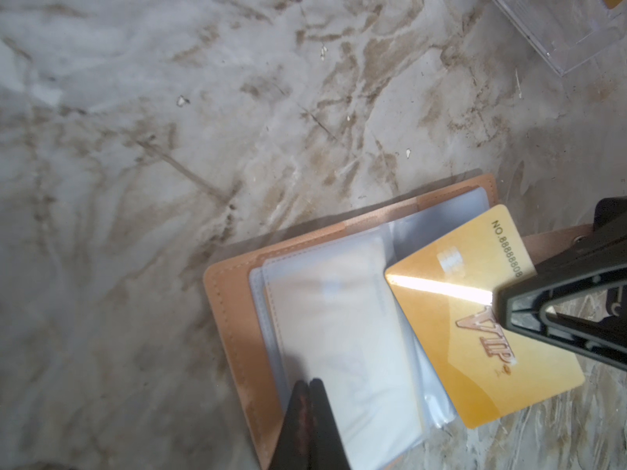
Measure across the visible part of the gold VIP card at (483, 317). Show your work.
Actual size ≈ 8.2 cm
Opposite edges: (443, 237), (527, 406)
Apparent size = √((527 - 443)² + (406 - 237)²) = 189 px
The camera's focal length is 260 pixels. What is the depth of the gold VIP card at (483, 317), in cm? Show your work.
Distance from the camera = focal length × actual size / apparent size = 260 × 8.2 / 189 = 11.3 cm
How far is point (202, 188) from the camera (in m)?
0.093
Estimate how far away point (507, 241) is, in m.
0.110
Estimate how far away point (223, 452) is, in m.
0.094
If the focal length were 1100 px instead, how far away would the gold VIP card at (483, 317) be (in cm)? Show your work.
Distance from the camera = focal length × actual size / apparent size = 1100 × 8.2 / 189 = 47.7 cm
